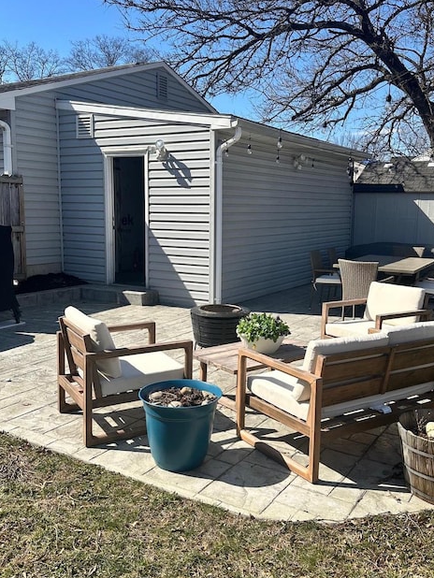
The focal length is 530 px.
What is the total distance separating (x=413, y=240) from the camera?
486 inches

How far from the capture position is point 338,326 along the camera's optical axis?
550 cm

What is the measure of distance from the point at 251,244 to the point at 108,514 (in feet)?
21.3

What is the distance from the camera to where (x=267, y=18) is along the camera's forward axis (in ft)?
45.3

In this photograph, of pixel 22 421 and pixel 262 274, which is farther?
pixel 262 274

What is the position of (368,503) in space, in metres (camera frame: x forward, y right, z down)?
(2.82, 0.81, 1.15)

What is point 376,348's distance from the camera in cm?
323

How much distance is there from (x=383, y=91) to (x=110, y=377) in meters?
14.7

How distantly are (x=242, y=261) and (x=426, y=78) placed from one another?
9.09 m

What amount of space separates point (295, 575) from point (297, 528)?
1.13 feet

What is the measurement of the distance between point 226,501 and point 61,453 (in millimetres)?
1193

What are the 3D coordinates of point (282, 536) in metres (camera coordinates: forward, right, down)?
(2.53, 0.32, 1.18)

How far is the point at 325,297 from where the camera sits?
9225 mm

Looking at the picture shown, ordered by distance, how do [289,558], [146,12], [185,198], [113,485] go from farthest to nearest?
[146,12] → [185,198] → [113,485] → [289,558]

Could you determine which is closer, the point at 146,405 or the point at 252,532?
the point at 252,532

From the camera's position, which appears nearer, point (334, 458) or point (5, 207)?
point (334, 458)

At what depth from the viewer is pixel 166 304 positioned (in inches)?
332

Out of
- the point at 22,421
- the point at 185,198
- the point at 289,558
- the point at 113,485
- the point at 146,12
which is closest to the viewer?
the point at 289,558

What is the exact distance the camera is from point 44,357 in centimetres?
560

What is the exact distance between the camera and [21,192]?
8692 mm

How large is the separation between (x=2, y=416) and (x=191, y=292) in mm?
4426

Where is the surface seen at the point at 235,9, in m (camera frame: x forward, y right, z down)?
(13.77, 0.49, -7.42)

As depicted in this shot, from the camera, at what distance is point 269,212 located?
9.36 meters
